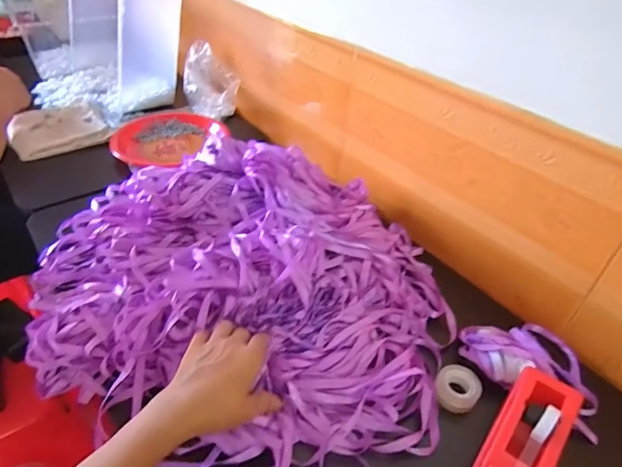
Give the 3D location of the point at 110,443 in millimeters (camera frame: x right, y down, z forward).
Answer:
(-169, 176, 369)

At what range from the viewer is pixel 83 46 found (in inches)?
46.40

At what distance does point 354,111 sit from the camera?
0.760 m

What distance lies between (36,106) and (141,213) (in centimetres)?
71.8

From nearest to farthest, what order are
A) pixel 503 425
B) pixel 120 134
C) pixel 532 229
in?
pixel 503 425 < pixel 532 229 < pixel 120 134

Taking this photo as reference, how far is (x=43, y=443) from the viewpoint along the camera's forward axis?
79.1cm

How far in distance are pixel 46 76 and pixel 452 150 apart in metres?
1.105

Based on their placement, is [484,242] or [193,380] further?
[484,242]

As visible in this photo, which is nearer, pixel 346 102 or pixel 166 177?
pixel 166 177

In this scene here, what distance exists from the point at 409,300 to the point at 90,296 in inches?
15.76

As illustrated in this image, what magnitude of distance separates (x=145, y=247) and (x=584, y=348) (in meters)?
0.592

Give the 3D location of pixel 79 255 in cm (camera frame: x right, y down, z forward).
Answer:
(-33.9, 3.2, 64.3)

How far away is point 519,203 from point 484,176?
6.0 cm

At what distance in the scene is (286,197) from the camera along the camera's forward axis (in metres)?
0.597

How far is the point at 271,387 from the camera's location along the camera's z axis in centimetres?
48.0

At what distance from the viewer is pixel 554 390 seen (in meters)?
0.447

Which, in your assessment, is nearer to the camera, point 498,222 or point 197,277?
point 197,277

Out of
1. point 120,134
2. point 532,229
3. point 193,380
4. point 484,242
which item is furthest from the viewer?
point 120,134

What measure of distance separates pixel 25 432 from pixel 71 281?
35.4 centimetres

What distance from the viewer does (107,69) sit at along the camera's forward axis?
1218 mm

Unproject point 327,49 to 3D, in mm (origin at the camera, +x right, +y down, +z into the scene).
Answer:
(28, -320, 763)

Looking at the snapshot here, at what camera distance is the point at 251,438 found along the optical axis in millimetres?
439

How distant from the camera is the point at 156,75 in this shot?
3.455ft
